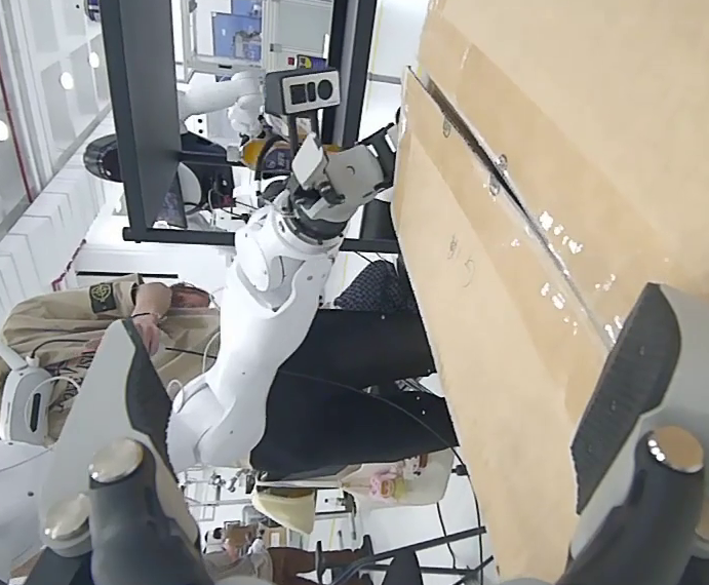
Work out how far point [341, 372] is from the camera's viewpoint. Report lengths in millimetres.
Roughly 1002 mm.
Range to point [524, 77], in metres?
Roughly 0.159 m.
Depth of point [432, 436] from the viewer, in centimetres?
Roughly 107.8 cm.
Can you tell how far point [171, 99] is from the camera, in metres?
Roughly 0.949 m.
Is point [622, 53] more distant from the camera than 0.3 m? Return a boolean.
False
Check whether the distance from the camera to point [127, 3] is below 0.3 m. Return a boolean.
False
